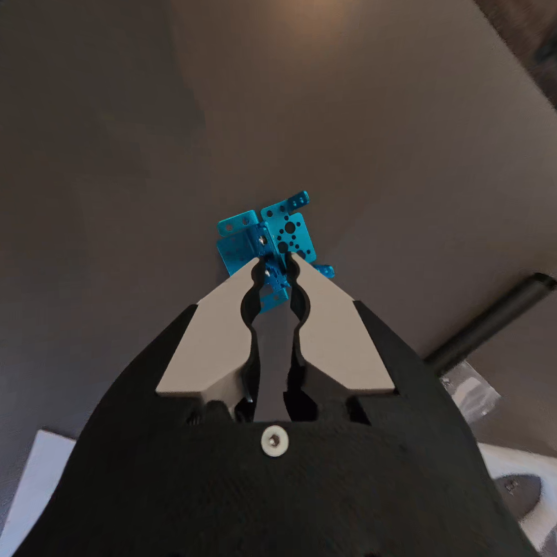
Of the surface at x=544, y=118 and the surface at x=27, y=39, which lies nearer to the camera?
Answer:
The surface at x=27, y=39.
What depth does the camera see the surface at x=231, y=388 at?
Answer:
6.9 cm.
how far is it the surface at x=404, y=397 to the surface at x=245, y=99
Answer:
17.9 cm.
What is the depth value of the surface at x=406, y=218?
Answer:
17.2 cm.
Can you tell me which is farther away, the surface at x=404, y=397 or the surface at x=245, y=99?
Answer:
The surface at x=245, y=99.
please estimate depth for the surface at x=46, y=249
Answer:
16.2 cm.
